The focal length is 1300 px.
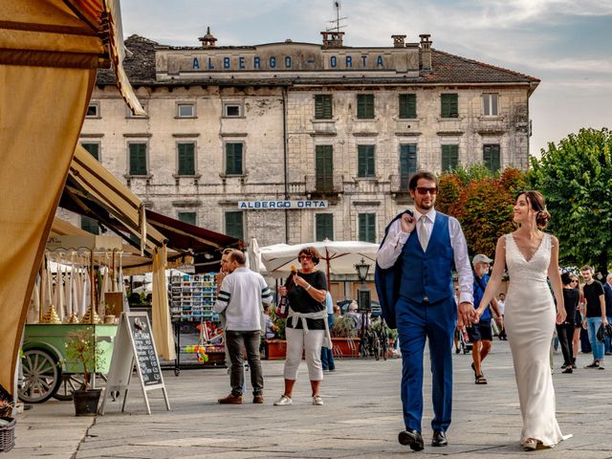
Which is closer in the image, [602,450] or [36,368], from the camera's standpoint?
[602,450]

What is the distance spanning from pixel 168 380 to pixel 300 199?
40.1 m

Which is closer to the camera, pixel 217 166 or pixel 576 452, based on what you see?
pixel 576 452

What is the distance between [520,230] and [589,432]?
156cm

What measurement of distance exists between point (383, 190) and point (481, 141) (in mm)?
5168

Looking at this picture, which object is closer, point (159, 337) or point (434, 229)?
point (434, 229)

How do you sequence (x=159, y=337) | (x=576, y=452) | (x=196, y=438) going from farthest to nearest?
(x=159, y=337) > (x=196, y=438) > (x=576, y=452)

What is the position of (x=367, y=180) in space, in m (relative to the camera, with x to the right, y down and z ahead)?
(2.86, -2.28, 60.16)

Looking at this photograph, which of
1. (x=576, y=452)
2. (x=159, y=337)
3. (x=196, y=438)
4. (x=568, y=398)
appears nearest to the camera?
(x=576, y=452)

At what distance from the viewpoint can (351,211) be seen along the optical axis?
60.3 m

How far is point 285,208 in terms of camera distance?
5969 cm

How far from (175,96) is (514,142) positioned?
16.0 meters

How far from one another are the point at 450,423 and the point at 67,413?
4935 mm

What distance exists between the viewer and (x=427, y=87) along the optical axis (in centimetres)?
6028

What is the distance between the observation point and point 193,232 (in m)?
20.4

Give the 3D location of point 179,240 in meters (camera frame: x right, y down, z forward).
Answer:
(-2.03, 0.18, 20.80)

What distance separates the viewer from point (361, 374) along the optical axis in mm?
20625

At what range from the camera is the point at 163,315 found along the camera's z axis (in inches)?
713

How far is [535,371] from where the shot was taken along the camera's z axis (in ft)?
29.1

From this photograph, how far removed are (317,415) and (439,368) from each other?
11.0ft

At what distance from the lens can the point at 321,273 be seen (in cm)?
1388

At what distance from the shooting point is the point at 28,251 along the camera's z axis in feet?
26.6

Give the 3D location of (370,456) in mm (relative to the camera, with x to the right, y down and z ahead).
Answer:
(411, 1445, 8266)
